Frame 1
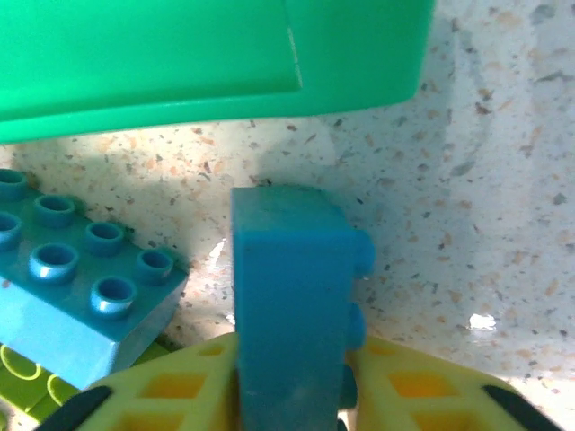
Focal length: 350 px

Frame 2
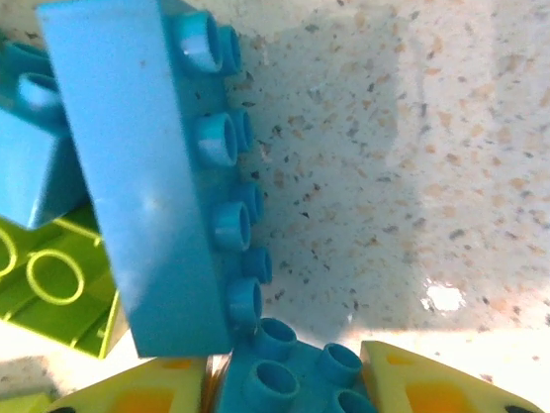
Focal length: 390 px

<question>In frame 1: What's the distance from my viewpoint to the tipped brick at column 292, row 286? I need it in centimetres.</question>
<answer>6 centimeters, roughly.</answer>
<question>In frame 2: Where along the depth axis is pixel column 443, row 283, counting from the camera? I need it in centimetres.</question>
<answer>Its depth is about 10 centimeters.</answer>
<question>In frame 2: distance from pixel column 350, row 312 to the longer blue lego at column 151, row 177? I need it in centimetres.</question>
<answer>It's about 6 centimeters.</answer>
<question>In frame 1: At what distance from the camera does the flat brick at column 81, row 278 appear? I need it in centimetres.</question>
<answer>I'd say 8 centimeters.</answer>
